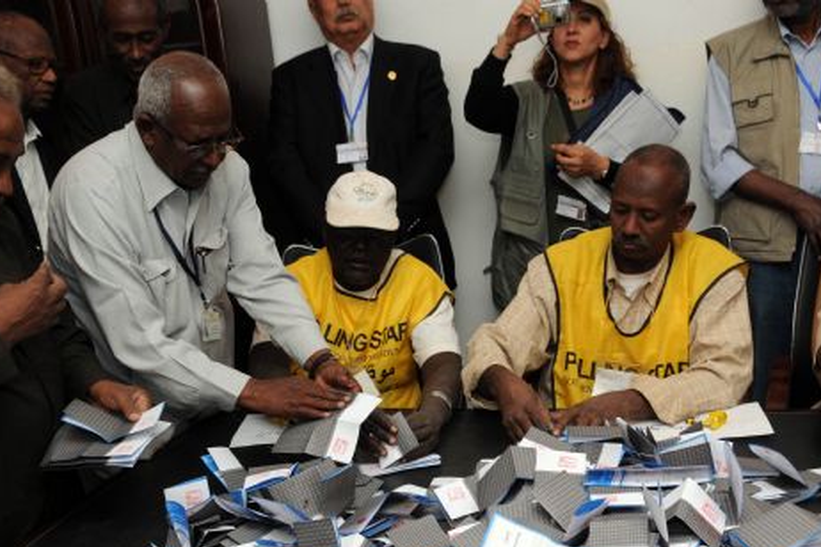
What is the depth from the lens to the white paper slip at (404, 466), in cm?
204.9
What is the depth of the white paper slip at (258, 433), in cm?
227.0
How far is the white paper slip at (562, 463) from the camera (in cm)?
188.3
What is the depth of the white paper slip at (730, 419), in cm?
218.0
